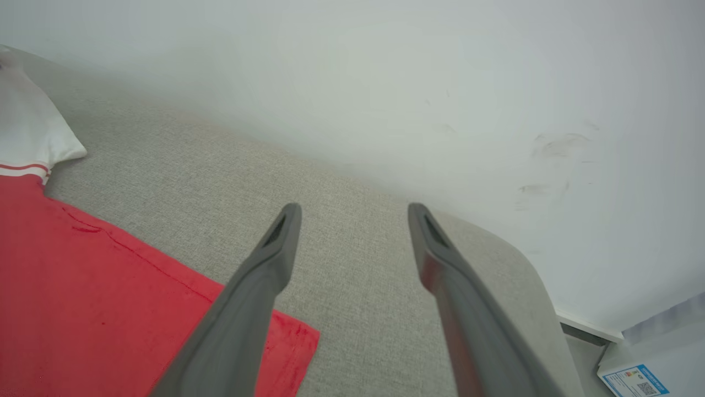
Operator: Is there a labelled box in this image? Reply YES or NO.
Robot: YES
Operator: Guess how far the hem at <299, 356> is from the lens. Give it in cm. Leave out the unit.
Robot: 19.9
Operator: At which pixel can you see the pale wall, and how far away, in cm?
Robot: <385, 83>, 47.0 cm
